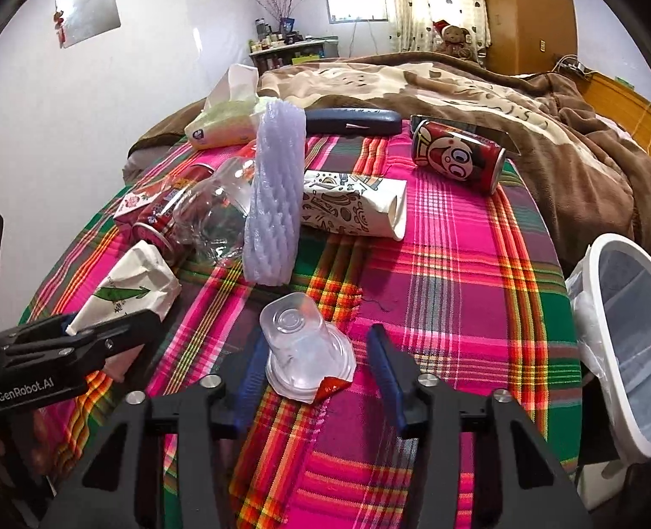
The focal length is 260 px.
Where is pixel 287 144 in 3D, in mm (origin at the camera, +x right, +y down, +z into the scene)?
(-21, -69, 139)

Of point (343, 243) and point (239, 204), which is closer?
point (239, 204)

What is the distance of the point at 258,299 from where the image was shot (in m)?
0.161

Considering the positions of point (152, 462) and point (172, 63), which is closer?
point (152, 462)

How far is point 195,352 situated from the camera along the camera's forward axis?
0.139 meters

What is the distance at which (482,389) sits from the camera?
0.105m

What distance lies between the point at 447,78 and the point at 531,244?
1.084 m

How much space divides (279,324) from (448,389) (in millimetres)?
89

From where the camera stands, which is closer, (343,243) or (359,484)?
(359,484)

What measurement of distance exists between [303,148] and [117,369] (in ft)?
0.582

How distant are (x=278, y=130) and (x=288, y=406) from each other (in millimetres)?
150

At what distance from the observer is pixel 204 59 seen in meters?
1.299

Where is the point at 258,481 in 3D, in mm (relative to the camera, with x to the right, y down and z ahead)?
(-30, 101, 88)

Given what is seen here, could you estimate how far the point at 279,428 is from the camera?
4.20 inches

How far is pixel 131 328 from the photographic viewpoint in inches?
4.24

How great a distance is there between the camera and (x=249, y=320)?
0.151m

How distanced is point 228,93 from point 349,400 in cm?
41.4

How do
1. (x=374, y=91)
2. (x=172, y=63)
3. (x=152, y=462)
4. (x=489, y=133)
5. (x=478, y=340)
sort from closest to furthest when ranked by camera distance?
(x=152, y=462) → (x=478, y=340) → (x=489, y=133) → (x=374, y=91) → (x=172, y=63)

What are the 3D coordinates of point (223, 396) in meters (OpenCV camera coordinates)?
(-0.032, 0.042, 0.072)

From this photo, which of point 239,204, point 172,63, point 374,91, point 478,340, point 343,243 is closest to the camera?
point 478,340

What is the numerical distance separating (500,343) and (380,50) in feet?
8.734

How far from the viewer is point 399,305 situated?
14.5cm

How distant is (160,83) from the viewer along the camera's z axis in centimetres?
106.0
